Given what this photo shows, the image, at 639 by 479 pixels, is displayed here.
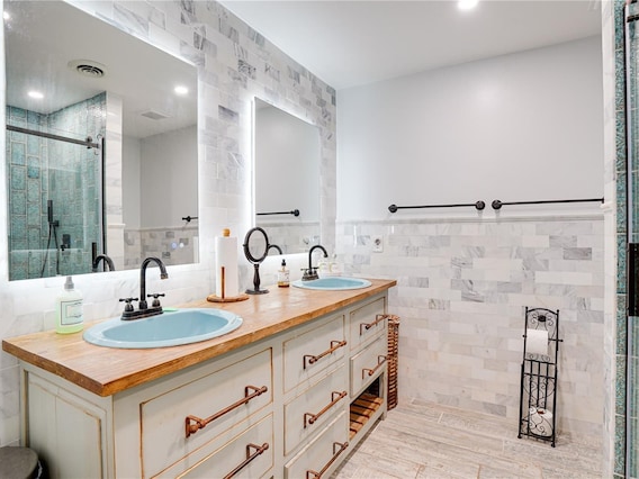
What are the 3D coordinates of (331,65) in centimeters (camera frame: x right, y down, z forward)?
(9, -126, 260)

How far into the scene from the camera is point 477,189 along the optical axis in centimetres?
248

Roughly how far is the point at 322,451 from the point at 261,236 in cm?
123

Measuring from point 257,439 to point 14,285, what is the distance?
0.94 meters

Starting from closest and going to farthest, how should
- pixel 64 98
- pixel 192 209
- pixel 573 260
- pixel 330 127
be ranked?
pixel 64 98 → pixel 192 209 → pixel 573 260 → pixel 330 127

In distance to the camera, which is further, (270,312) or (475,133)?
(475,133)

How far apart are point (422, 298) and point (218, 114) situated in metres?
1.86

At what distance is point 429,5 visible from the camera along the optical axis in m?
1.90

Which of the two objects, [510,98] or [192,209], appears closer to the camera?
[192,209]

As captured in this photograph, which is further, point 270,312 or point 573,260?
point 573,260

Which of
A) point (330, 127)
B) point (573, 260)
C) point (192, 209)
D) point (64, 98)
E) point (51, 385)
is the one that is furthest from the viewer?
point (330, 127)

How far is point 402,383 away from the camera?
2747 millimetres

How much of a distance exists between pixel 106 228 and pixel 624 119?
182 centimetres

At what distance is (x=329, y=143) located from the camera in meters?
2.96

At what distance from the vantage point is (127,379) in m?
0.84

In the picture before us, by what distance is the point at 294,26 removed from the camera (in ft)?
6.98

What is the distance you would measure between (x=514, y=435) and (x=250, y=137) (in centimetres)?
247

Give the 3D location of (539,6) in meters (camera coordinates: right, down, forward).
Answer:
(1.19, -1.26, 1.89)

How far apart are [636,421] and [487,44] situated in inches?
86.5

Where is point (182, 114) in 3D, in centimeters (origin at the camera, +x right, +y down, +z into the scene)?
(-66, -61, 178)

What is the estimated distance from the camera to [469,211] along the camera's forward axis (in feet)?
8.22

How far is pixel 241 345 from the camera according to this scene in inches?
45.3

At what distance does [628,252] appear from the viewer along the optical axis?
99 cm
